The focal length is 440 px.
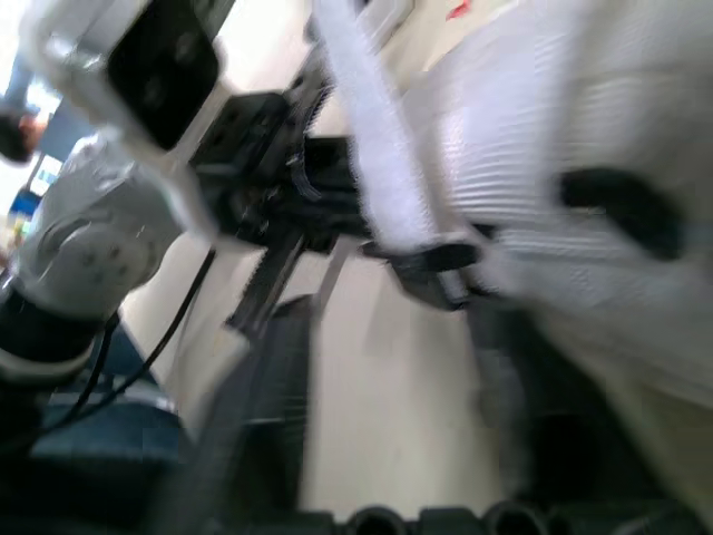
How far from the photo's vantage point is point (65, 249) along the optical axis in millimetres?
201

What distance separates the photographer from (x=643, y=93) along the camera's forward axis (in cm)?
6.6

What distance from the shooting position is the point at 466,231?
85 millimetres

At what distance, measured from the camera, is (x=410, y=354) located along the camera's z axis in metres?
0.168

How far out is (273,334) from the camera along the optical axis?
8.1cm

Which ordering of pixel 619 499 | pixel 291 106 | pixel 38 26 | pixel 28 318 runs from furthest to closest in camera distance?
pixel 28 318
pixel 291 106
pixel 38 26
pixel 619 499

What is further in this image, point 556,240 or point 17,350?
point 17,350

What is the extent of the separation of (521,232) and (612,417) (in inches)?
1.29

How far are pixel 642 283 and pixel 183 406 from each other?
0.274 meters

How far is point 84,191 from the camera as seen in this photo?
0.198m

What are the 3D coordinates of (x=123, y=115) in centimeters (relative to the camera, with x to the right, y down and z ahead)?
(-6.7, -4.5, 12.3)

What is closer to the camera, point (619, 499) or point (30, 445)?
point (619, 499)

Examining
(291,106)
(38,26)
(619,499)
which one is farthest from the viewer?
(291,106)

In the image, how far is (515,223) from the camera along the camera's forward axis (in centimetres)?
7.7

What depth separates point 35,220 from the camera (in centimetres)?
20.4

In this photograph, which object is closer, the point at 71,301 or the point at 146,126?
the point at 146,126

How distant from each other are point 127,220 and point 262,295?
9.4 centimetres

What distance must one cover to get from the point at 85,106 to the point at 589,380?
0.141 meters

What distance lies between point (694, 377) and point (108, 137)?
0.166 meters

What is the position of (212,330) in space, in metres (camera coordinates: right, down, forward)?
(-0.098, 0.040, 0.292)

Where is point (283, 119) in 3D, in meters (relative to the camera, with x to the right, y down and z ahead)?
(-0.025, -0.052, 0.148)

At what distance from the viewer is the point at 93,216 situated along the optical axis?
20.1 cm

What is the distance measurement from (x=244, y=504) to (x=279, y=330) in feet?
0.099
